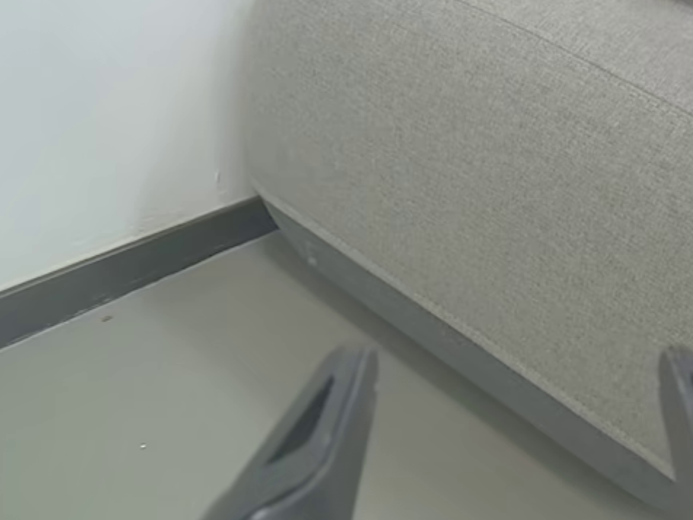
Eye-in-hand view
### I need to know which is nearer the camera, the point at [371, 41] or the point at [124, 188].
the point at [371, 41]

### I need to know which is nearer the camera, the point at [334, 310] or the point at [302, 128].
the point at [302, 128]

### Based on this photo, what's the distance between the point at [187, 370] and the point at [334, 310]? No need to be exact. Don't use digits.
fourteen centimetres

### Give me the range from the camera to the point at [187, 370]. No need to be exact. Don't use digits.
sixty-one centimetres

